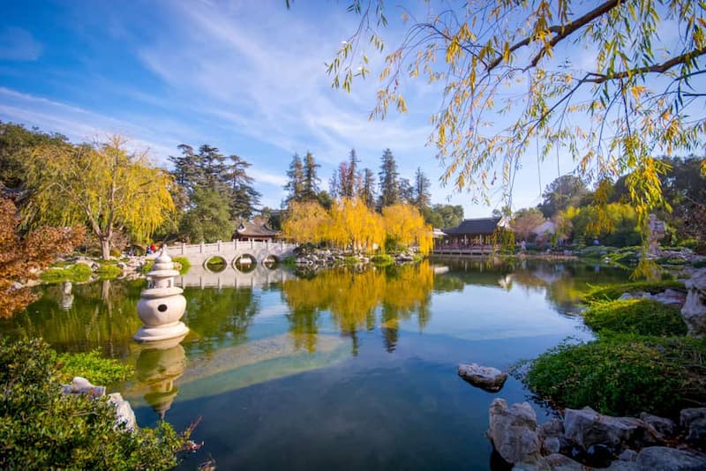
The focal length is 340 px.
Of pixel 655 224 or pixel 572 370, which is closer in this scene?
pixel 572 370

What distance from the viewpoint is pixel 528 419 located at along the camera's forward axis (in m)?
3.26

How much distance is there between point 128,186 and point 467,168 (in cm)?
1936

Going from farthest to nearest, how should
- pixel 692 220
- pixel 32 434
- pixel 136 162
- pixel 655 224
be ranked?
pixel 136 162, pixel 655 224, pixel 692 220, pixel 32 434

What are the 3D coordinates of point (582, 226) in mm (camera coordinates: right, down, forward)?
(21127, -852, 31031)

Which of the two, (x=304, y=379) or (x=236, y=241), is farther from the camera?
(x=236, y=241)

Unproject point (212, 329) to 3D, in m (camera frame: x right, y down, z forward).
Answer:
(-3.13, 2.09, 7.52)

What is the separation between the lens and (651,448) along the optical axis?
256 cm

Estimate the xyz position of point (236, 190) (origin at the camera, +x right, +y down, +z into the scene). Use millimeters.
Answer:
(-12824, -4984, 37031)

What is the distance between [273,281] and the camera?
1595 centimetres

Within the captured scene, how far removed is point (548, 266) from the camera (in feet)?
74.2

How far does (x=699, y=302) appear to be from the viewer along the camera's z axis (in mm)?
5062

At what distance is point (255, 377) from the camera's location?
4.98 metres

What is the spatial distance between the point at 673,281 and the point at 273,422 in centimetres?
1063

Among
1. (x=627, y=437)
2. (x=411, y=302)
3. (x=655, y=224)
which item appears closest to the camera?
(x=627, y=437)

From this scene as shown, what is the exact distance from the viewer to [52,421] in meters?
1.90

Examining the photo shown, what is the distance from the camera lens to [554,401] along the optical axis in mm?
4168

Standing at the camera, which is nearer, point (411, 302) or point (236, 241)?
point (411, 302)

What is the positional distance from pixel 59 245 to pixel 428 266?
69.9 feet

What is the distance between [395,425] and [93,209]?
63.8 feet

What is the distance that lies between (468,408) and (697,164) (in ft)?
128

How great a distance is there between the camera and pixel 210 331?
7.37m

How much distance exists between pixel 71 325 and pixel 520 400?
915cm
